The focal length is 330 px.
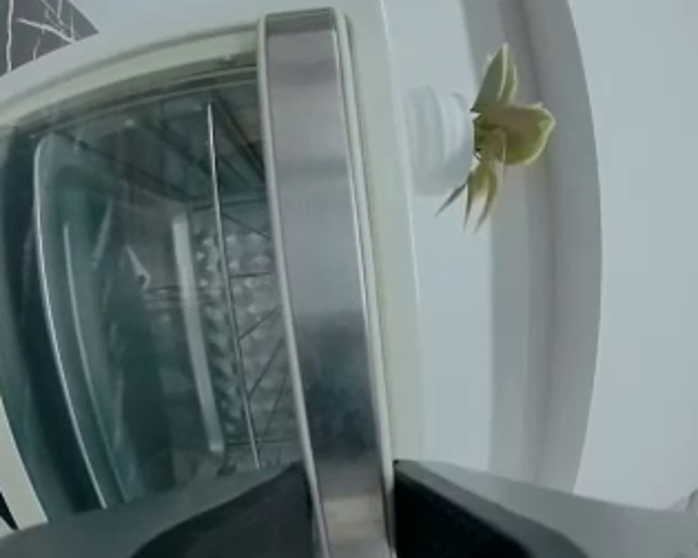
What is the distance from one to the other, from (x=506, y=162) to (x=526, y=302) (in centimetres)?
67.5

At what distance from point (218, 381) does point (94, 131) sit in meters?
0.282

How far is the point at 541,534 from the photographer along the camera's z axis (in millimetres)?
52

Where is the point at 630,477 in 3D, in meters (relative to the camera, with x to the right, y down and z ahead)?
(0.776, 0.535, 0.663)

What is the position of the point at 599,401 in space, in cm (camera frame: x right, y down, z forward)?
(56.1, 26.9, 61.4)

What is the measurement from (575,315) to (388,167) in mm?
734

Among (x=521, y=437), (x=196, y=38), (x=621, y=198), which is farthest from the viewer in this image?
(x=521, y=437)

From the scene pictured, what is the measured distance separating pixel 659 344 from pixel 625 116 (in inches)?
20.89

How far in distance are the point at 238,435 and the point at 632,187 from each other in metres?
0.847

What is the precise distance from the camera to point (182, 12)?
11.6 centimetres

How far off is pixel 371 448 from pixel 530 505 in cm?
4.8

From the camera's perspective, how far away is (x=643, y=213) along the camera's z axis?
57.9 cm

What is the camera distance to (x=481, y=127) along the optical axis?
16.8 centimetres

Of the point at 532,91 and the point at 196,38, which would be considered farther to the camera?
the point at 532,91

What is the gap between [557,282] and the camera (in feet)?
2.356

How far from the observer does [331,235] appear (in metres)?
0.096

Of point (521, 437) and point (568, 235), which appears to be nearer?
point (568, 235)

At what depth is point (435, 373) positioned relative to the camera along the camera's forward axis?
740 mm

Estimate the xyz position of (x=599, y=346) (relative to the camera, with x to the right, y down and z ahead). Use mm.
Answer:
(527, 136, 596)

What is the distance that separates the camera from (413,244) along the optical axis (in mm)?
128

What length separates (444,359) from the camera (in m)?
0.738

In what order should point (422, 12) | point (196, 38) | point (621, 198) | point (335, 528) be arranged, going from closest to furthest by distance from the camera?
point (335, 528), point (196, 38), point (621, 198), point (422, 12)

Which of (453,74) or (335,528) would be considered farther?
(453,74)
